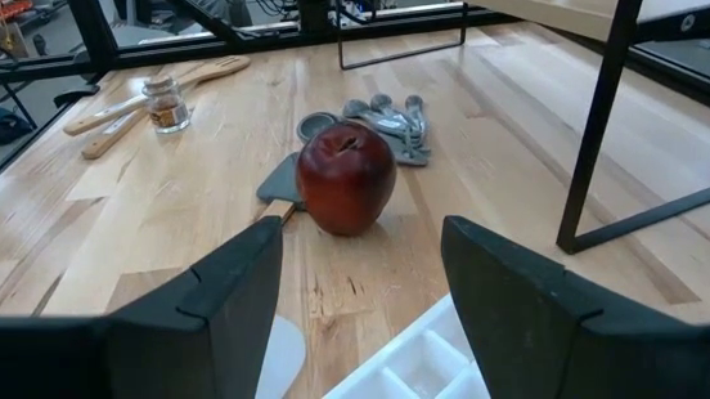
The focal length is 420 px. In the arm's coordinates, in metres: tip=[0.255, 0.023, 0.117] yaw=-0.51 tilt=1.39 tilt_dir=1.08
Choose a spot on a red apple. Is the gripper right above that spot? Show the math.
Red apple: at (346, 178)
Where the gripper would land: below the image
Gap right in the image ≈ -0.005 m
Gap up in the image ≈ 0.135 m
Image right, in the arm's axes = (cos(yaw), sin(yaw)) = (cos(-0.51), sin(-0.51)) = (0.873, -0.488)
Image up, in the arm's axes = (-sin(yaw), cos(yaw)) = (0.488, 0.873)
Move = gap right × image right + gap up × image up = -0.005 × (0.873, -0.488) + 0.135 × (0.488, 0.873) = (0.062, 0.120) m
New position = tip + move = (0.255, 0.023) + (0.062, 0.120) = (0.317, 0.143) m
Distance to move = √(0.062² + 0.120²) = 0.135 m
Lined up (within 0.02 m)? 0.135 ≥ 0.02, so no
